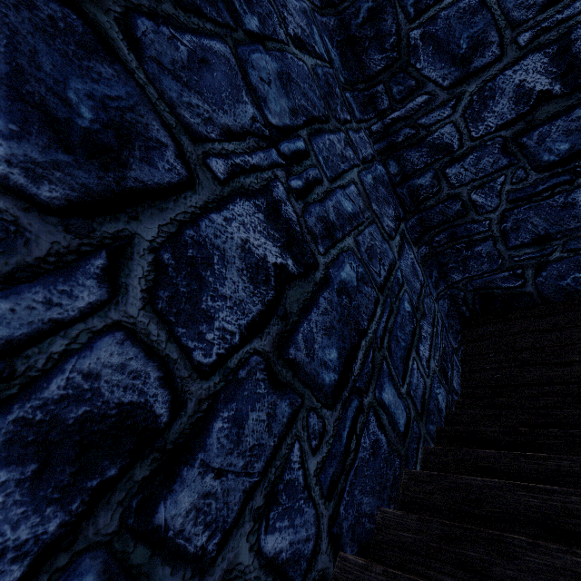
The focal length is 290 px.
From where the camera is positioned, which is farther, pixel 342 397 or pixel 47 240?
pixel 342 397

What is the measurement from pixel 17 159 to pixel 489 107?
167 inches

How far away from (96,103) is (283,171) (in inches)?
40.4

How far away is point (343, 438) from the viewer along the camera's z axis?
1.58 m

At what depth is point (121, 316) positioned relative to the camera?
875 millimetres

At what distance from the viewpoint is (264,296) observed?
1382mm

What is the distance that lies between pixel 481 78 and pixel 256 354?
396 centimetres

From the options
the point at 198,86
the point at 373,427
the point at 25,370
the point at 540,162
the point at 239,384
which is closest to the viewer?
the point at 25,370

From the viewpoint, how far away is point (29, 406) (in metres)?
0.68

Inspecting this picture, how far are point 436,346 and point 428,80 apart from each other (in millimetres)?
3127

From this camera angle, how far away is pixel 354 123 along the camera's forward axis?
3.19m

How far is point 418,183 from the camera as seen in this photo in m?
3.90

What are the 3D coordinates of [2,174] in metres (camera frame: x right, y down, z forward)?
(-0.74, -0.30, 0.74)

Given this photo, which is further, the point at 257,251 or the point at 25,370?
the point at 257,251

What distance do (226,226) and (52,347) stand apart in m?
0.78

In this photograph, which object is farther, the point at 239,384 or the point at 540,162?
the point at 540,162

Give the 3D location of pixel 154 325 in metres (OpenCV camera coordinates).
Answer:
(-0.44, 0.11, 0.95)

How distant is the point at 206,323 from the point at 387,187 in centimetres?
319

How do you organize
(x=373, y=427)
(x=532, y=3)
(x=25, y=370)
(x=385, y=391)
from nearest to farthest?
(x=25, y=370) < (x=373, y=427) < (x=385, y=391) < (x=532, y=3)

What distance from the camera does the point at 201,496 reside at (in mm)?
925

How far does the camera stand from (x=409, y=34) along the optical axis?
3293 millimetres

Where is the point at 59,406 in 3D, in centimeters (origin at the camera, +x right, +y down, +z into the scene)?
(-57, 29, 72)

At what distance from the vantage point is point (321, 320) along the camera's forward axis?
1705 mm
